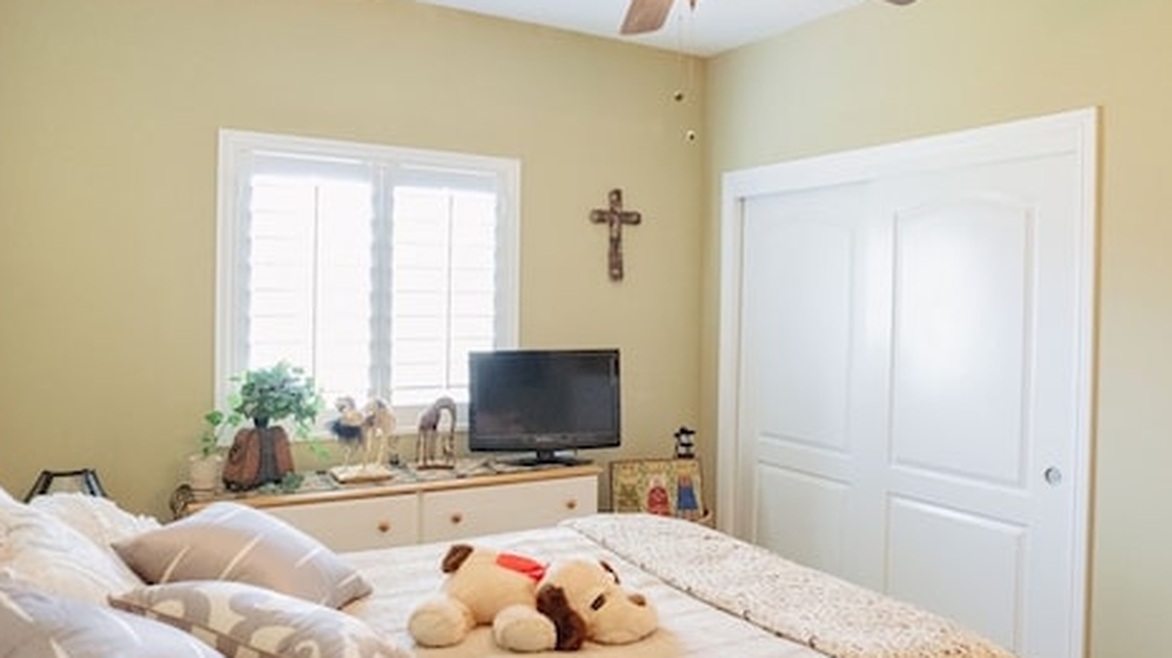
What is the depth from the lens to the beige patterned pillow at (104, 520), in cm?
191.0
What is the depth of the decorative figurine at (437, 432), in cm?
374.4
